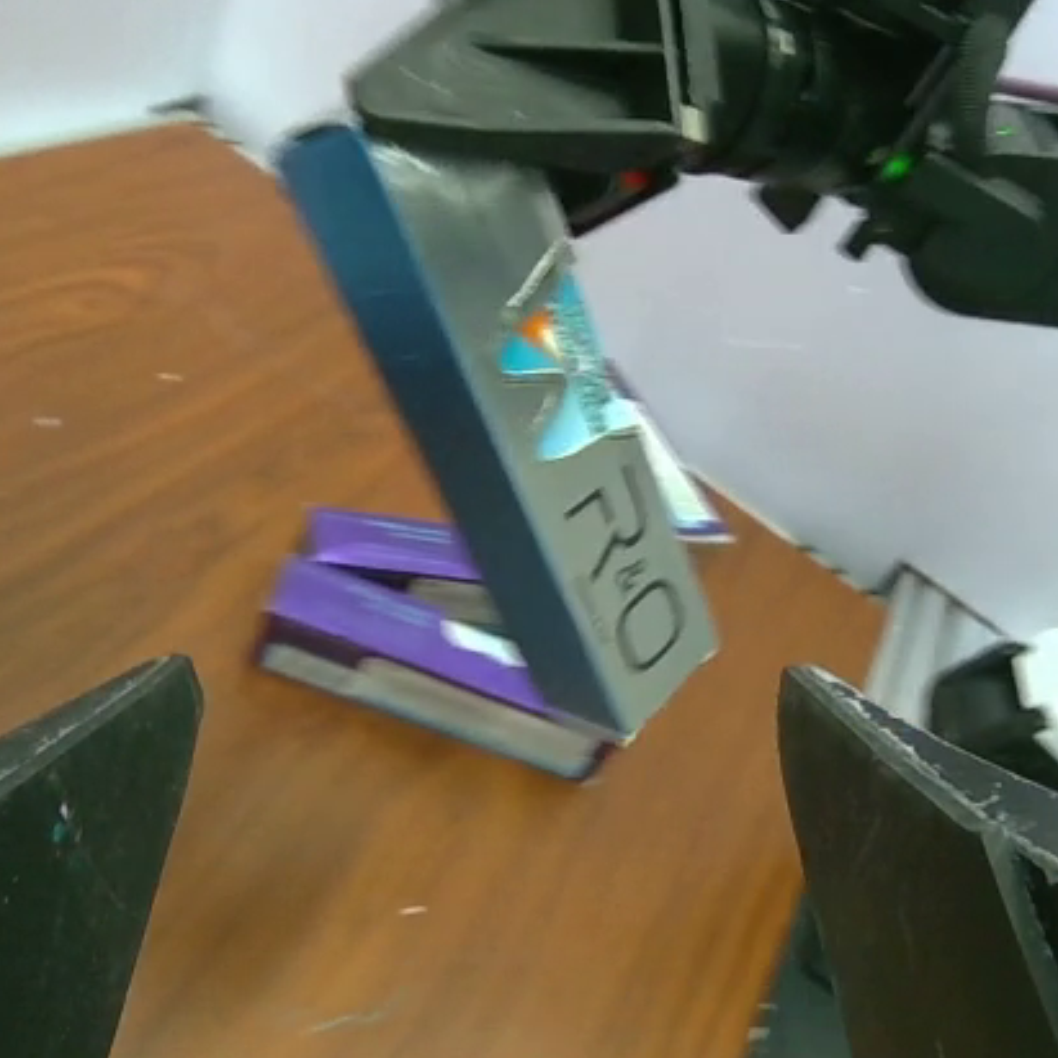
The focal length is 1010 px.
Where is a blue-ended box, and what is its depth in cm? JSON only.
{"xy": [446, 253], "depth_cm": 24.1}
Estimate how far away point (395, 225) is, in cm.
23.3
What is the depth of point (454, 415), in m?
0.257
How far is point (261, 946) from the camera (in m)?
0.403
